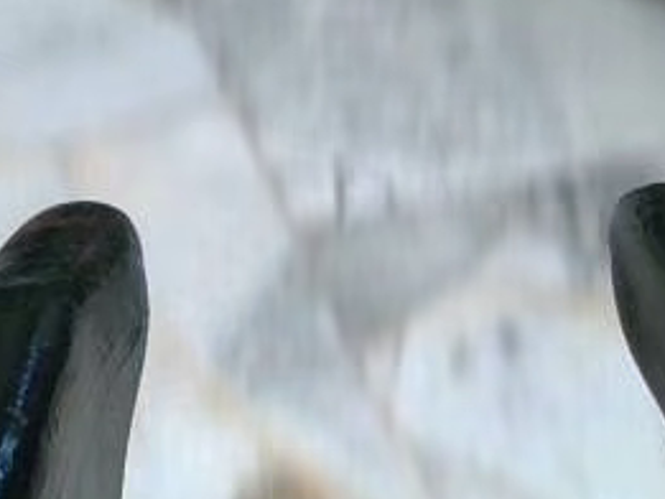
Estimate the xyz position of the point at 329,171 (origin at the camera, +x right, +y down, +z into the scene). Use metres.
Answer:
(-0.004, -0.072, 0.940)

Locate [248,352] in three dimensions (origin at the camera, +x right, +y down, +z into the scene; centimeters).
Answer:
(-7.0, 8.3, 84.3)

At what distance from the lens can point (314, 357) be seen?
0.860 meters

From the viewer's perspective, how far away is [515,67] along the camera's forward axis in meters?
1.075

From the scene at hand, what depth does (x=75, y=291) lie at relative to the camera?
0.076 metres

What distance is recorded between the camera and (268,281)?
87.4cm

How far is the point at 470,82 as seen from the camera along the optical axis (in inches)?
41.17

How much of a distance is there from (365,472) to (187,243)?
23.6cm

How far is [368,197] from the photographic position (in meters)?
0.942

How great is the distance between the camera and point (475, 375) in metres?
0.903

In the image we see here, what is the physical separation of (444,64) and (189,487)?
0.502 metres

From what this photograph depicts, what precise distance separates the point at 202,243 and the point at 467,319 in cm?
24.4

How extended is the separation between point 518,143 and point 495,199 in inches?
2.91

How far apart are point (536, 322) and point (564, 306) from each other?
0.034 meters

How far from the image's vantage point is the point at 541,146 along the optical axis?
1039 mm

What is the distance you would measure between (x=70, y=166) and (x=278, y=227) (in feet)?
0.616

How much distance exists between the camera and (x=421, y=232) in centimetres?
94.5

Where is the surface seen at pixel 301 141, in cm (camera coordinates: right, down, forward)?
(-3.0, -10.1, 94.6)
